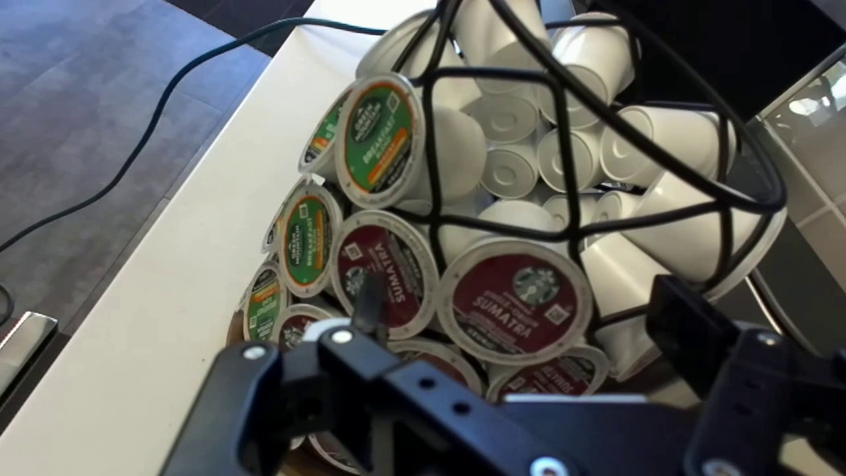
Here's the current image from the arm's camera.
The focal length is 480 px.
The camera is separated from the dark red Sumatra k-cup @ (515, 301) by 15.6 cm.
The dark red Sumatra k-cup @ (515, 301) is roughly 4.9 cm across.
